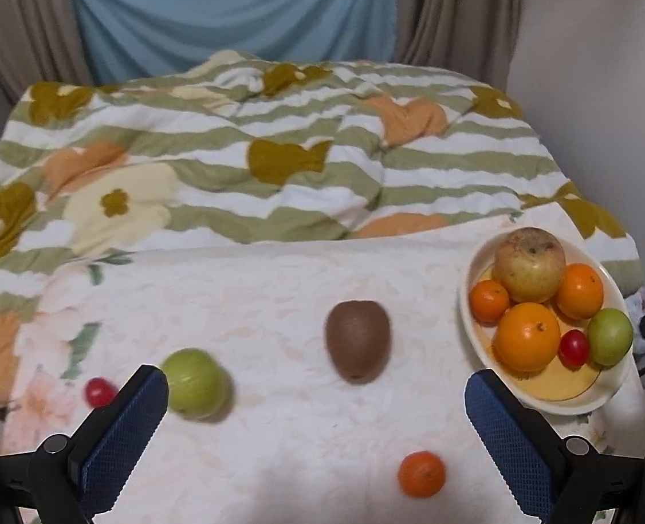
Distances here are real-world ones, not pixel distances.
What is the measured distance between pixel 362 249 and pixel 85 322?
0.984 feet

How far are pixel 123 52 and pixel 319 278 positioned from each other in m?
1.468

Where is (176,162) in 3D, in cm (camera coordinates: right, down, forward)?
(-31.0, -21.3, 68.4)

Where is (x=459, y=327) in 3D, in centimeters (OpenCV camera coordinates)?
(12.3, 5.8, 29.7)

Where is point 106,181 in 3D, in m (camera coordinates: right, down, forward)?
(-0.475, -0.180, 0.658)

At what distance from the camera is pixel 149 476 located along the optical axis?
0.217 m

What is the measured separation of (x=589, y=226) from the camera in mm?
486

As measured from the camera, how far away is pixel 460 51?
1.159m

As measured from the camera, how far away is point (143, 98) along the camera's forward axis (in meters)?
0.766

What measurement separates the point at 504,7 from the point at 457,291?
1221 mm

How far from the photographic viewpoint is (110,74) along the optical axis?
118.2cm

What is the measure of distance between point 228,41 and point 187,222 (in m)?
1.003

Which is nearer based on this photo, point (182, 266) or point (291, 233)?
point (182, 266)

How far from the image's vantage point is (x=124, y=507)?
19.7cm

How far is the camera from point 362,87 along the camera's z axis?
91.5 centimetres

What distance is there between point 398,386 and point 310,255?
0.154 meters

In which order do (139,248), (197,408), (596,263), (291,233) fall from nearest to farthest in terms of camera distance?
(197,408)
(596,263)
(291,233)
(139,248)

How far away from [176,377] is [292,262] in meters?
0.162

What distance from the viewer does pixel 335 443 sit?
0.239 metres

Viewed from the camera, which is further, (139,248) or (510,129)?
(510,129)

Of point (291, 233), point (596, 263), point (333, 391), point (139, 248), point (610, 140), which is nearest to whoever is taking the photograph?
point (333, 391)

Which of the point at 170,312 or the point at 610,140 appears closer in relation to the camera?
the point at 170,312

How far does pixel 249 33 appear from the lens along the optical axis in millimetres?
1181
